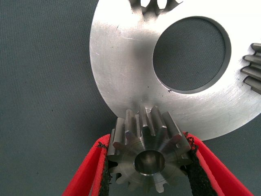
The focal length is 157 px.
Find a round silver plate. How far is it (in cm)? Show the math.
Location: (122, 73)
Endpoints: (92, 70), (244, 70)
Size in the image = 244 - 92 = 152 px
Physical size ~ 10.3 cm
Distance = focal length * physical size / size in the image = 157 * 10.3 / 152 = 10.6 cm
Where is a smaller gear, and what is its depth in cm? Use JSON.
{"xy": [147, 160], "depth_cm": 8.1}
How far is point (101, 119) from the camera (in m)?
0.133
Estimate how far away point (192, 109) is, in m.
0.117
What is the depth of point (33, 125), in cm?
13.9
